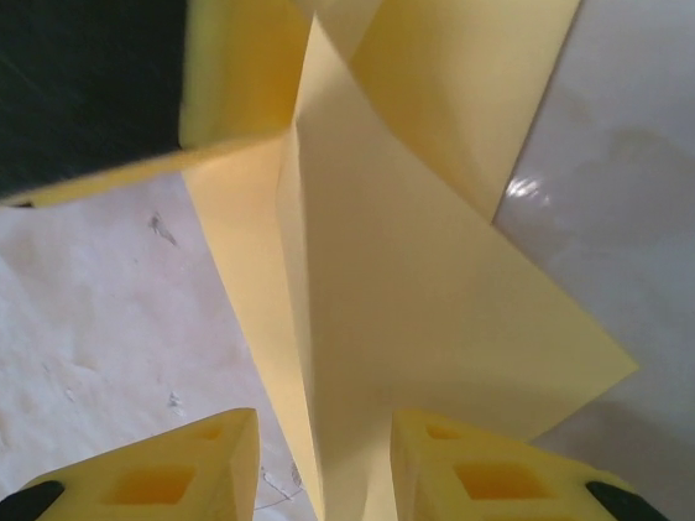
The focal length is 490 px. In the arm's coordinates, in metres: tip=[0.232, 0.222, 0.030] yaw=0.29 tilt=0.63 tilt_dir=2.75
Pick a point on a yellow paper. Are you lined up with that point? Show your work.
Yellow paper: at (455, 57)
Spot straight below the gripper: (377, 390)
Offset right in the picture ≈ 0.018 m
Offset up in the picture ≈ 0.074 m
Picture right, in the arm's axes = (cos(yaw), sin(yaw)) = (cos(0.29), sin(0.29)) = (0.958, 0.286)
Picture up, in the arm's axes = (-sin(yaw), cos(yaw)) = (-0.286, 0.958)
Move = offset right × picture right + offset up × picture up = 0.018 × (0.958, 0.286) + 0.074 × (-0.286, 0.958) = (-0.004, 0.076) m
Goal = tip + move = (0.232, 0.222) + (-0.004, 0.076) = (0.228, 0.298) m
Distance to move = √((-0.004)² + 0.076²) = 0.076 m
Lined up (within 0.02 m)? 0.076 ≥ 0.02, so no
